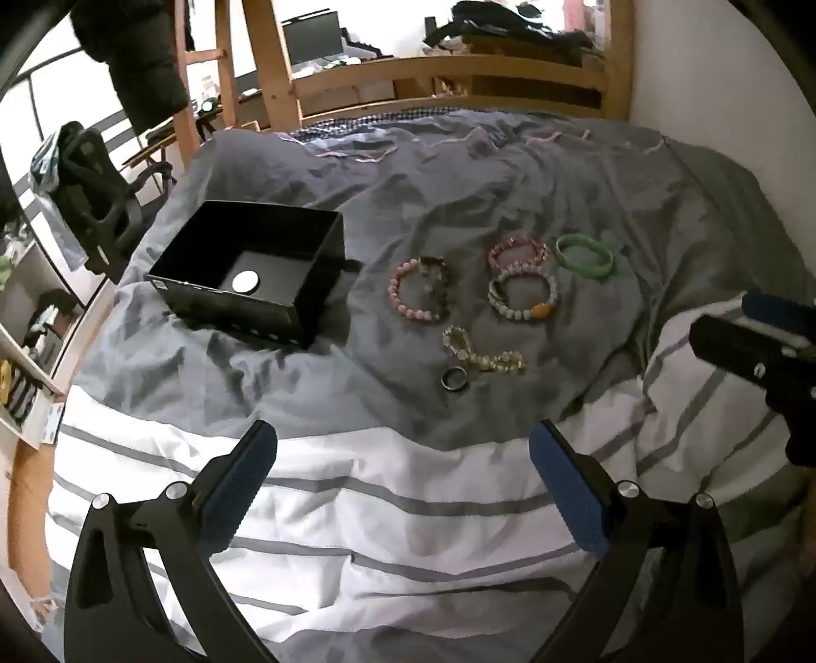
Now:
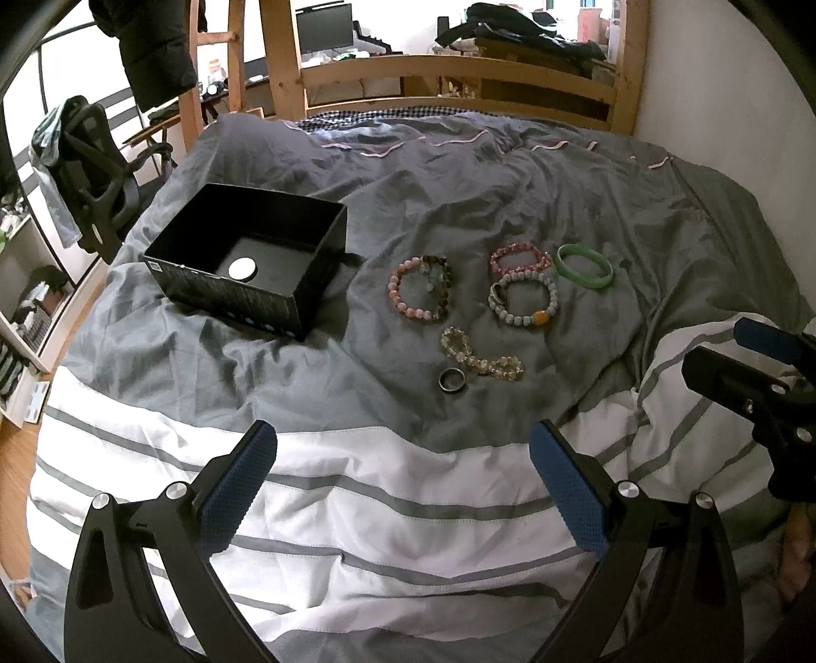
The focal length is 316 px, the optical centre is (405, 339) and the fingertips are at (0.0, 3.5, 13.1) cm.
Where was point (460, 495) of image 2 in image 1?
[466, 491]
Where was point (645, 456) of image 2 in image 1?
[653, 443]
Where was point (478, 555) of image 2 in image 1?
[485, 551]
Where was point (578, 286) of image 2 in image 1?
[578, 276]
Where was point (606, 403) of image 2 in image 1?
[611, 392]
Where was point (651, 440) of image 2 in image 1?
[658, 427]
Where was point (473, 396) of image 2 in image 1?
[476, 392]
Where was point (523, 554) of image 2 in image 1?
[531, 548]
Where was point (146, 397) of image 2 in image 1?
[157, 411]
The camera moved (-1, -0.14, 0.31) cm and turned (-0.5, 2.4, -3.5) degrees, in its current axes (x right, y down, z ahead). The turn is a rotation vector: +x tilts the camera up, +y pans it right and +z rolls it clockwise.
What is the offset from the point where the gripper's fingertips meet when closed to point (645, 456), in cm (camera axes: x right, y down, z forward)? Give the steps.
Match in image 1: (653, 443)
Lens distortion: too large to triangulate
Depth by eye ~ 16.0 cm
Right of the camera ~ 16.7 cm
Down from the camera ~ 8.1 cm
Offset = (right, down, depth) - fingertips = (16.7, 8.1, 16.0) - (0.0, 3.5, 13.1) = (16.7, 4.6, 2.9) cm
Between the fingers? no
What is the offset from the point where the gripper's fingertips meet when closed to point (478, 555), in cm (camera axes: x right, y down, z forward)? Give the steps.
Match in image 1: (485, 551)
Lens distortion: too large to triangulate
Depth by eye ~ 15.1 cm
Right of the camera ~ 4.3 cm
Down from the camera ~ 12.8 cm
Offset = (right, down, depth) - fingertips = (4.3, 12.8, 15.1) - (0.0, 3.5, 13.1) = (4.3, 9.3, 2.0) cm
Between the fingers? no
